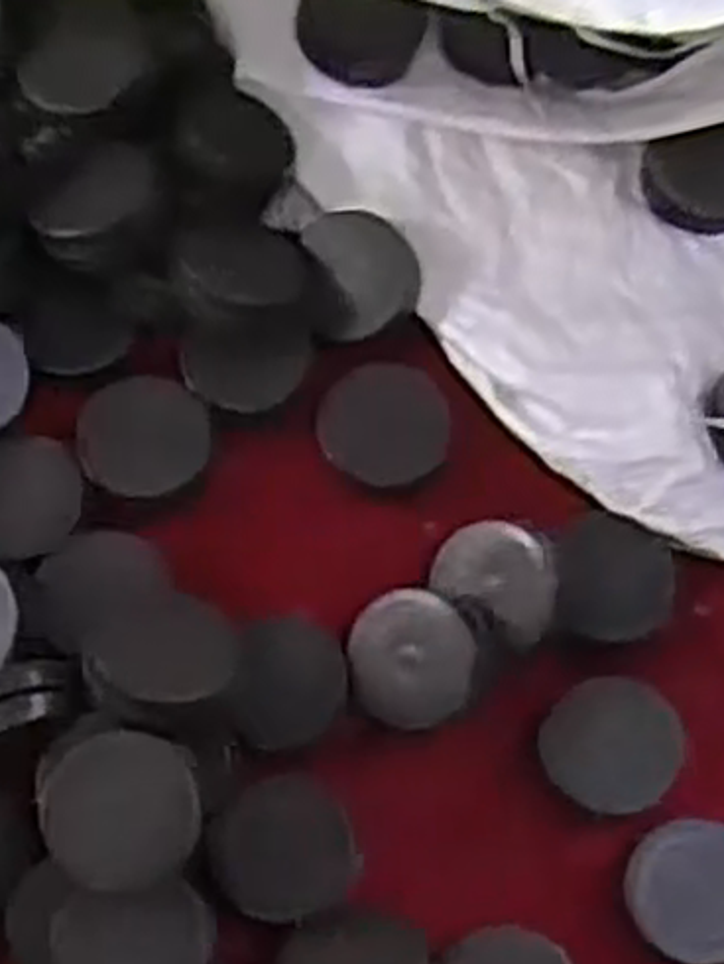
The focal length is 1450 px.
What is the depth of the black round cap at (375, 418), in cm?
36.0
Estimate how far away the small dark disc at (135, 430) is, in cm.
35.8
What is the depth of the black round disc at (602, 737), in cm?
33.4
